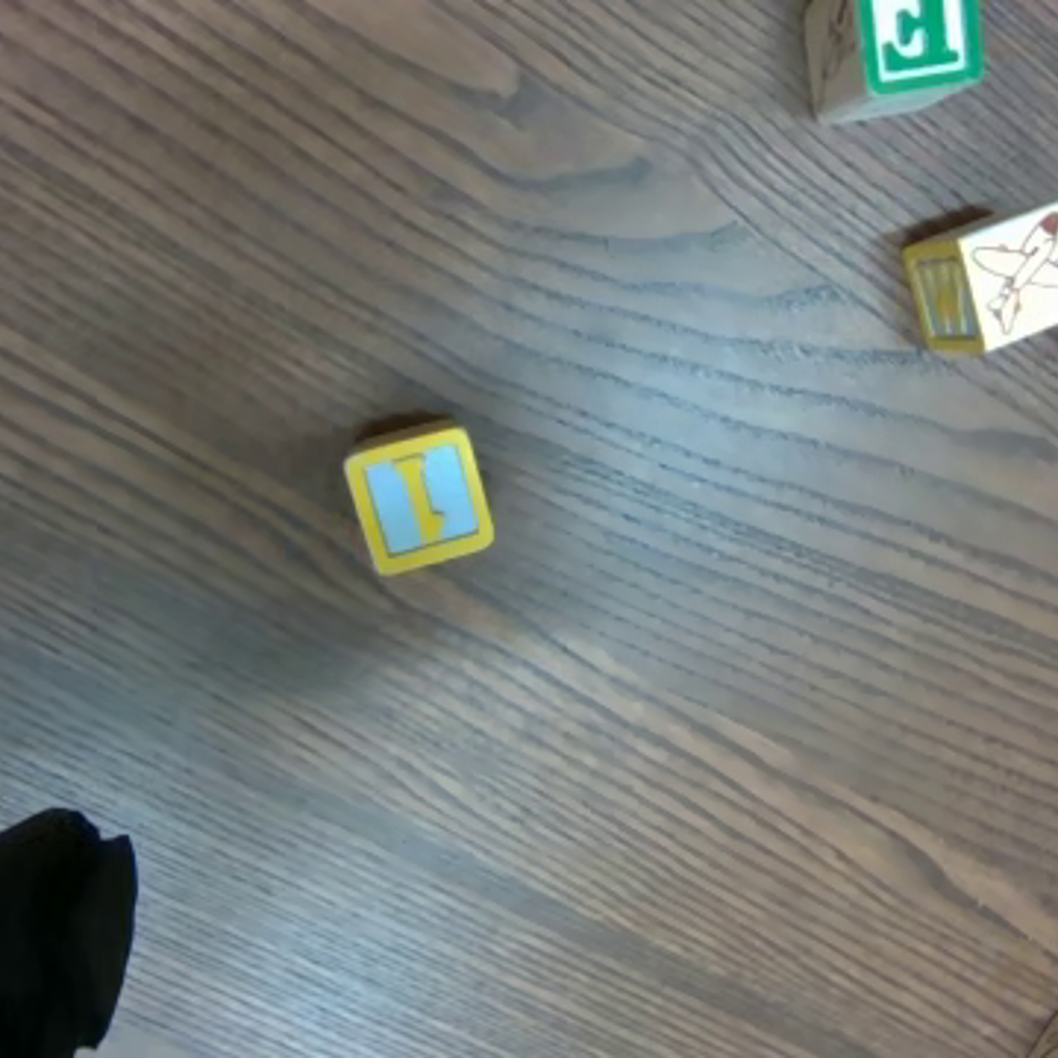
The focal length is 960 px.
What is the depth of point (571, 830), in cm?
28.1
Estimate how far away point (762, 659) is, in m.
0.279
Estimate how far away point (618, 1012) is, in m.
0.295
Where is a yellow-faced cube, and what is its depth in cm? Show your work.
Pixel: (412, 480)
Edge pixels: (401, 434), (436, 562)
Span in pixels = sqrt((436 - 401)^2 + (562 - 434)^2) = 133 px
Actual span ≈ 3.1 cm
Depth = focal length * actual span / span in pixels = 960 * 3.1 / 133 = 22.4 cm
